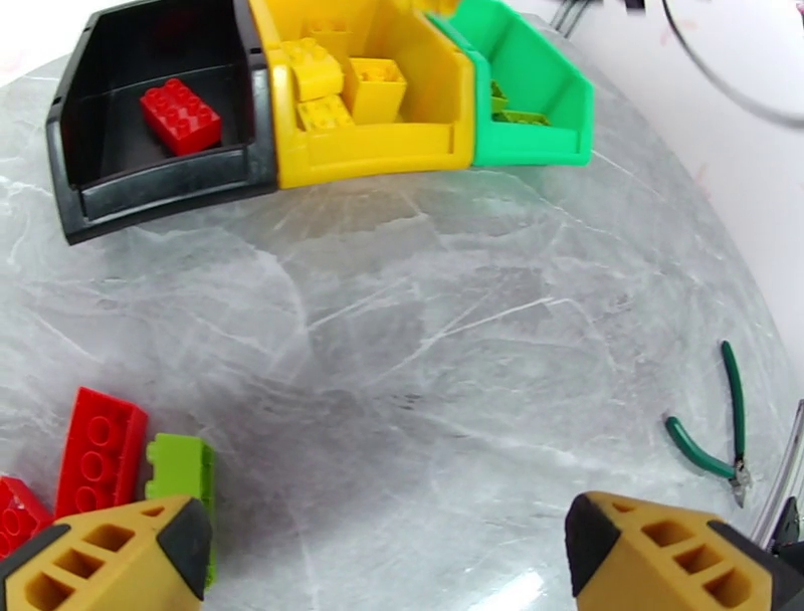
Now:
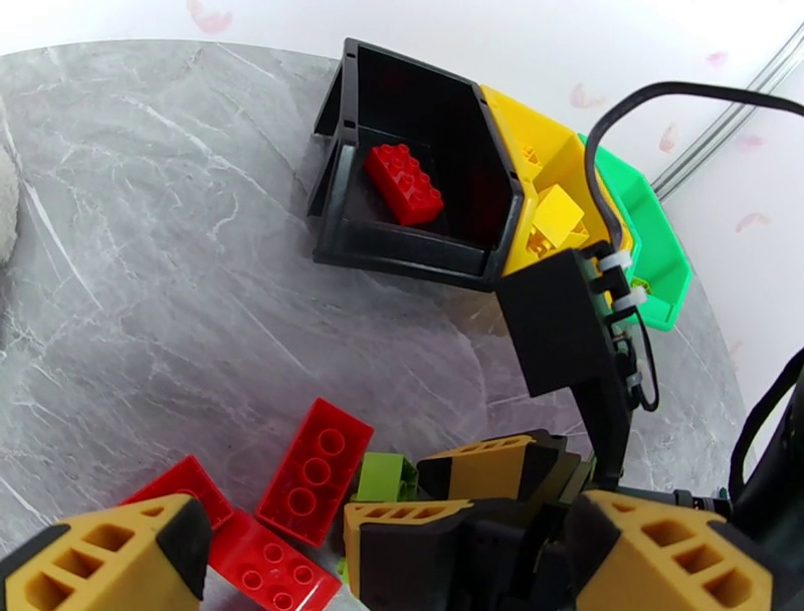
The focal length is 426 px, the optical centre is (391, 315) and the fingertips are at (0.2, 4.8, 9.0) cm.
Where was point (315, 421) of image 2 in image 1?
[80, 413]
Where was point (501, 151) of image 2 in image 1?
[246, 33]
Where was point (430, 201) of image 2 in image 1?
[199, 122]
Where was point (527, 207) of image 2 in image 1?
[276, 78]
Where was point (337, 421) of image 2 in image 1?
[100, 407]
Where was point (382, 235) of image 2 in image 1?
[115, 188]
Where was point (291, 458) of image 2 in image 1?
[68, 457]
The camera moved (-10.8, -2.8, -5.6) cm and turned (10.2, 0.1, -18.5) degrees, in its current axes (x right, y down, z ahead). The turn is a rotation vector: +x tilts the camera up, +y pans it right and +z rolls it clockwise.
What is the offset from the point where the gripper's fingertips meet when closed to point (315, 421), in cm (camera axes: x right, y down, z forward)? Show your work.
In image 1: (80, 413)
Lens distortion: too large to triangulate
Depth by eye ≈ 19.2 cm
Right of the camera ≈ -3.6 cm
Down from the camera ≈ 4.9 cm
Offset = (right, down, depth) − fingertips = (-3.6, 4.9, 19.2) − (0.2, 4.8, 9.0) = (-3.8, 0.1, 10.2) cm
Would the fingertips close on that exact spot? no
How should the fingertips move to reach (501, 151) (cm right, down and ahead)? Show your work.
In image 1: (246, 33)
Lens distortion: too large to triangulate
Depth by eye ≈ 26.7 cm
Right of the camera ≈ 7.6 cm
Down from the camera ≈ -11.3 cm
Offset = (right, down, depth) − fingertips = (7.6, -11.3, 26.7) − (0.2, 4.8, 9.0) = (7.4, -16.1, 17.7) cm
Would the fingertips close on that exact spot? no
